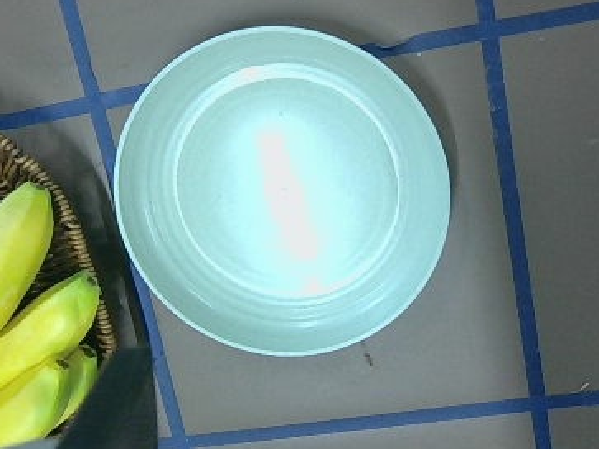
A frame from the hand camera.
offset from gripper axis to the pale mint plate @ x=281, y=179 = left by 4.7 centimetres, down by 2.8 centimetres
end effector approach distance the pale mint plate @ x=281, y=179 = 30.1 centimetres
